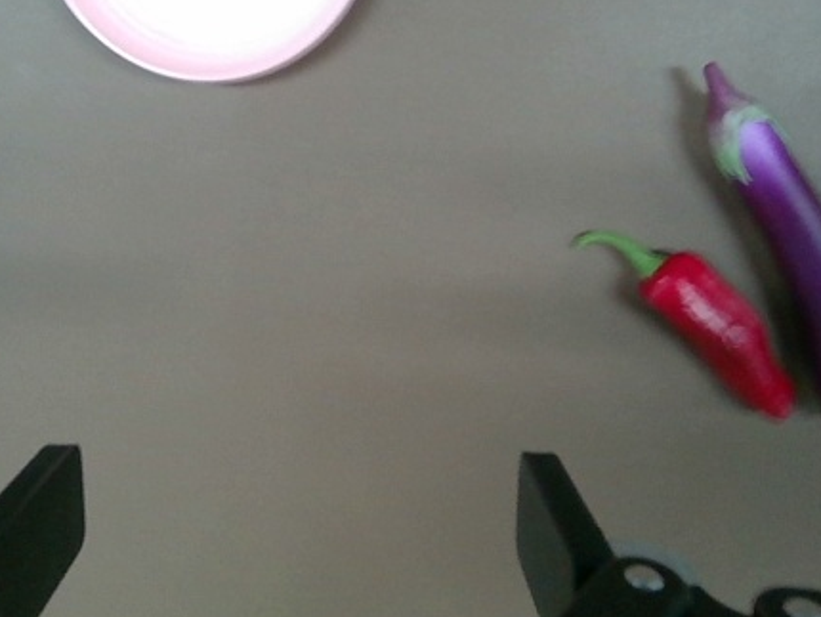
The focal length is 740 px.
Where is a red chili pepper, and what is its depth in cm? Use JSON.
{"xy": [695, 300], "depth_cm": 44.6}
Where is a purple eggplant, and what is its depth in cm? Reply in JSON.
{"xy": [814, 258], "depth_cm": 43.5}
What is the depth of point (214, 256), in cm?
48.6
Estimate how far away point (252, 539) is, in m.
0.52
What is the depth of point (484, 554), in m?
0.52
